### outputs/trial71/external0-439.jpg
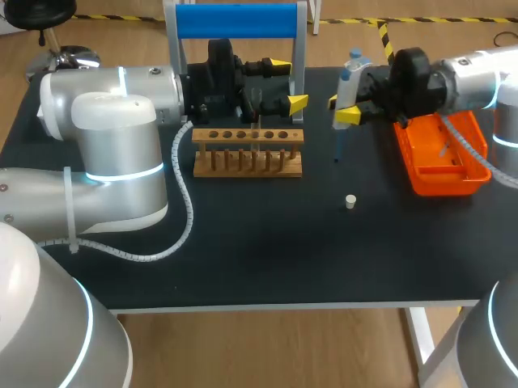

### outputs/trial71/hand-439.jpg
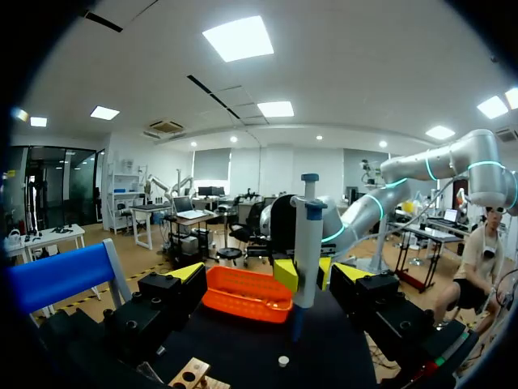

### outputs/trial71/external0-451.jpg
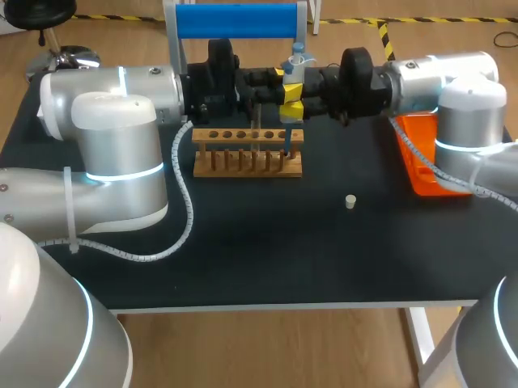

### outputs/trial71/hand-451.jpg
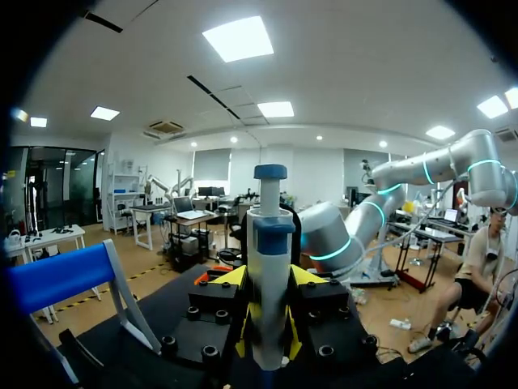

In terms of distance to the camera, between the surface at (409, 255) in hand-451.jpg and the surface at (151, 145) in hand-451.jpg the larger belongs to the surface at (151, 145) in hand-451.jpg.
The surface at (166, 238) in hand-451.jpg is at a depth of 2.99 m.
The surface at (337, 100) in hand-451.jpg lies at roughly 2.27 m from the camera.
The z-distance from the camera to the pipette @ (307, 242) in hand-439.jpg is 0.16 m.
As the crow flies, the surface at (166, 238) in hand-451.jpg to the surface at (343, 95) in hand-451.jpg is 4.09 m.
